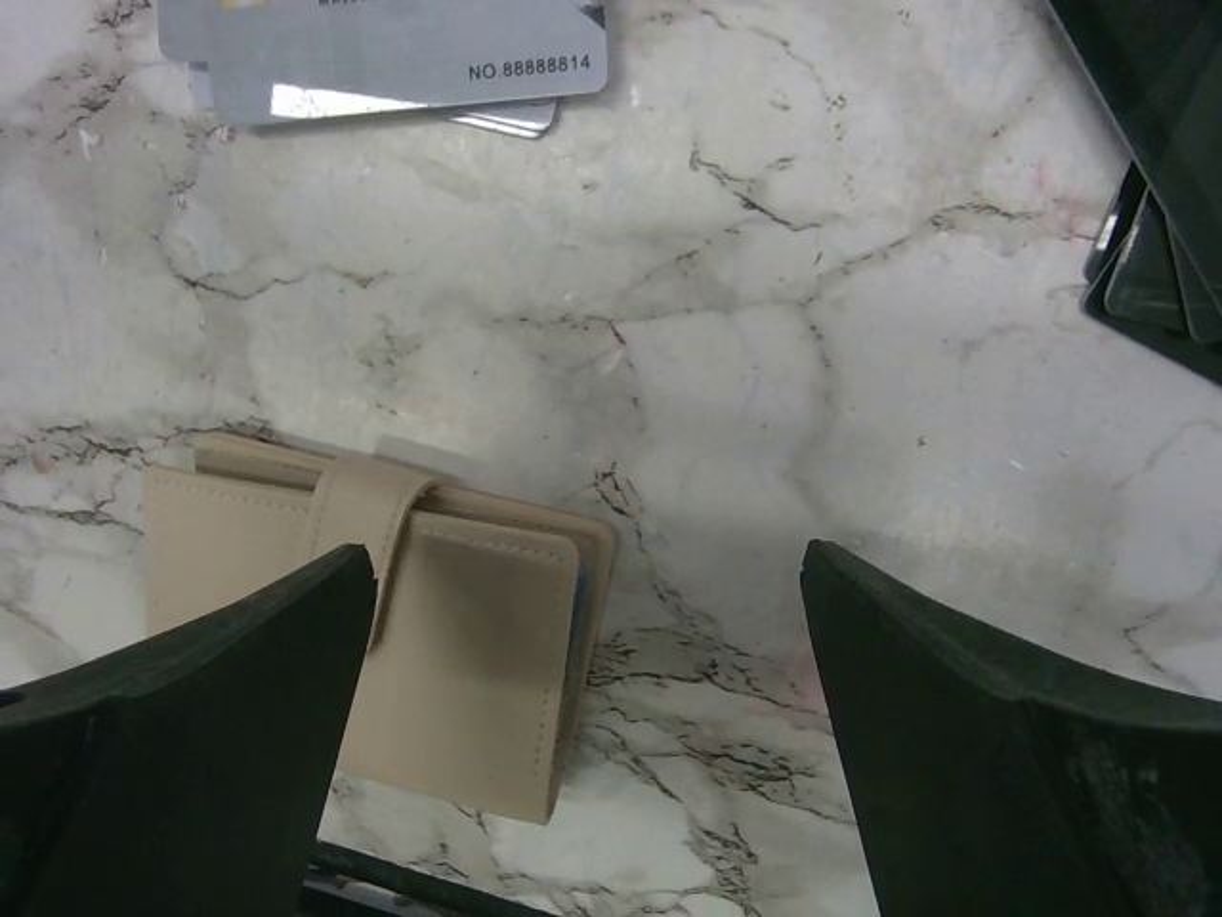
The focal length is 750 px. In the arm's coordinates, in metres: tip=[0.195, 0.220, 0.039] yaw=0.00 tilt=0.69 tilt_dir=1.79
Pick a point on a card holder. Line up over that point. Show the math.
Card holder: pixel (489, 581)
Where the gripper would land: (610, 524)
Gap right in the image ≈ -0.023 m
Gap up in the image ≈ -0.009 m
Image right, in the arm's axes = (cos(yaw), sin(yaw)) = (cos(0.00), sin(0.00)) = (1.000, 0.000)
Image up, in the arm's axes = (-sin(yaw), cos(yaw)) = (0.000, 1.000)
Move = gap right · image right + gap up · image up = -0.023 · (1.000, 0.000) + (-0.009) · (0.000, 1.000) = (-0.023, -0.009) m
Goal = tip + move = (0.195, 0.220) + (-0.023, -0.009) = (0.172, 0.211) m
Length of the move = √((-0.023)² + (-0.009)²) = 0.025 m
Already lined up (within 0.02 m)? 0.025 ≥ 0.02, so no
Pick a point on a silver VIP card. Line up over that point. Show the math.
Silver VIP card: pixel (287, 58)
Where the gripper would land: (610, 524)
Gap right in the image ≈ -0.064 m
Gap up in the image ≈ 0.101 m
Image right, in the arm's axes = (cos(yaw), sin(yaw)) = (cos(0.00), sin(0.00)) = (1.000, 0.000)
Image up, in the arm's axes = (-sin(yaw), cos(yaw)) = (0.000, 1.000)
Move = gap right · image right + gap up · image up = -0.064 · (1.000, 0.000) + 0.101 · (0.000, 1.000) = (-0.064, 0.101) m
Goal = tip + move = (0.195, 0.220) + (-0.064, 0.101) = (0.131, 0.321) m
Length of the move = √((-0.064)² + 0.101²) = 0.120 m
Already lined up (within 0.02 m)? 0.120 ≥ 0.02, so no
